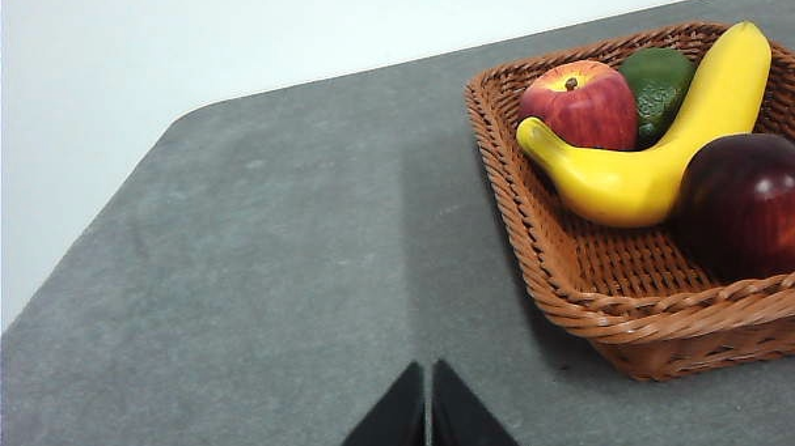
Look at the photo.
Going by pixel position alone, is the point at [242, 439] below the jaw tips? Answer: yes
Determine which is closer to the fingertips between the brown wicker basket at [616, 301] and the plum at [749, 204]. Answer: the brown wicker basket
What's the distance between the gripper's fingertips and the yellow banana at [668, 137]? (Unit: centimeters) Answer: 25.0 cm
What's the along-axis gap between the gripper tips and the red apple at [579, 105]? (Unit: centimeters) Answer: 23.1 cm
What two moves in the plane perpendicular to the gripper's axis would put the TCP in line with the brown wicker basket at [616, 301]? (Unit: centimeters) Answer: right: 6.4 cm, then down: 2.3 cm
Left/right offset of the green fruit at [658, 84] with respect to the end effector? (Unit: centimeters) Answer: right: 14.2 cm
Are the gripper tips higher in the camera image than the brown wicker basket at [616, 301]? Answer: no
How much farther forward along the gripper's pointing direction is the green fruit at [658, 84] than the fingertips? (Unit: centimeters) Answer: 27.8 cm
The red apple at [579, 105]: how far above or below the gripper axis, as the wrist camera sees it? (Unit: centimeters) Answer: up: 2.3 cm
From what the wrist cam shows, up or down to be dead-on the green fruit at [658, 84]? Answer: up
